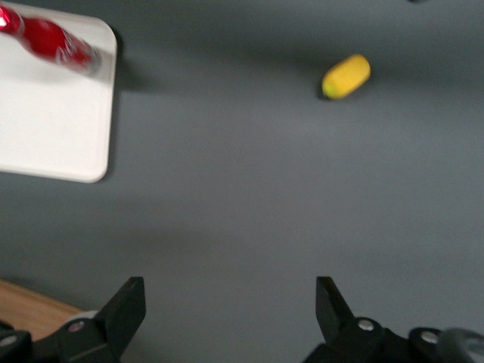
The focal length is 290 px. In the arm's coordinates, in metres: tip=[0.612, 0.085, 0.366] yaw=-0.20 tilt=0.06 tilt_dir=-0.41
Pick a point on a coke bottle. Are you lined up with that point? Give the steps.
Coke bottle: pixel (49, 41)
Where the gripper would land: (228, 182)
Offset right in the picture ≈ -0.216 m
Offset up in the picture ≈ 0.201 m
Picture right, in the arm's axes = (cos(yaw), sin(yaw)) = (cos(-0.20), sin(-0.20)) = (0.980, -0.199)
Picture up, in the arm's axes = (-sin(yaw), cos(yaw)) = (0.199, 0.980)
Move = offset right × picture right + offset up × picture up = -0.216 × (0.980, -0.199) + 0.201 × (0.199, 0.980) = (-0.172, 0.240) m
Goal = tip + move = (0.612, 0.085) + (-0.172, 0.240) = (0.440, 0.325) m
Distance to move = √((-0.172)² + 0.240²) = 0.295 m
Lined up (within 0.02 m)? 0.295 ≥ 0.02, so no
